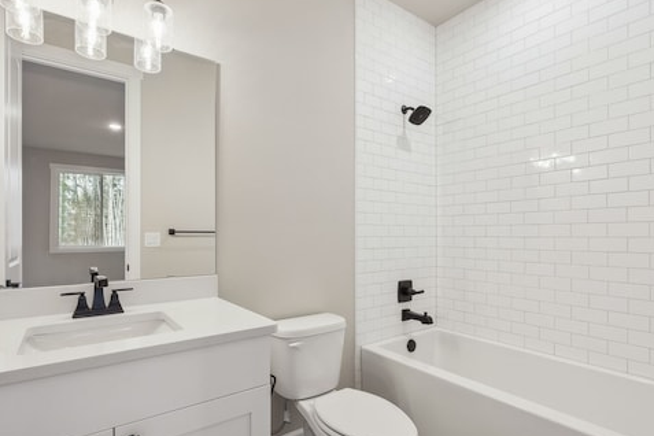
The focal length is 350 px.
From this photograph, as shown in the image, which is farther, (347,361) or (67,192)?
(347,361)

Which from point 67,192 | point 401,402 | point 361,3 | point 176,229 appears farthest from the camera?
point 361,3

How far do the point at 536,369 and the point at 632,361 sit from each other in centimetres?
43

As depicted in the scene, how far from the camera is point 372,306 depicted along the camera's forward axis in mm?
2239

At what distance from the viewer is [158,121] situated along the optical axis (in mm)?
1501

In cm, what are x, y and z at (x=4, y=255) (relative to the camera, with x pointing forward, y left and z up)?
(113, 112, -13)

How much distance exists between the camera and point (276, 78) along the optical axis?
1.87 m

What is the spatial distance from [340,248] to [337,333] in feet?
1.70

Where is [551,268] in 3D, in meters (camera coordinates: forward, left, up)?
(2.11, -1.25, -0.29)

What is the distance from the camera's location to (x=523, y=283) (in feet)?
7.29

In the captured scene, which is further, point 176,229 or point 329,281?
point 329,281

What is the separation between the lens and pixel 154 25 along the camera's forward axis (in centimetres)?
141

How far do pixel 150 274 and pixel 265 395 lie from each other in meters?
0.71

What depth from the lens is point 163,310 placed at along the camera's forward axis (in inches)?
51.5

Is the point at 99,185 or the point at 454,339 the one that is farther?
the point at 454,339

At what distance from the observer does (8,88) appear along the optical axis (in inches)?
45.9

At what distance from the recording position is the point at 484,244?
2.41 m

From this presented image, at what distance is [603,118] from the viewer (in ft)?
6.44

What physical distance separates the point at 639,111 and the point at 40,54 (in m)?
2.61

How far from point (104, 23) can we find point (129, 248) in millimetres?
864

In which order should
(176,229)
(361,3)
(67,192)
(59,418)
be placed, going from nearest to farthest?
(59,418) < (67,192) < (176,229) < (361,3)

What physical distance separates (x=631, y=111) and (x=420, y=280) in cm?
142

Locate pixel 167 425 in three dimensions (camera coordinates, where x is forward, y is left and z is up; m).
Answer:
(0.91, 0.44, -0.57)
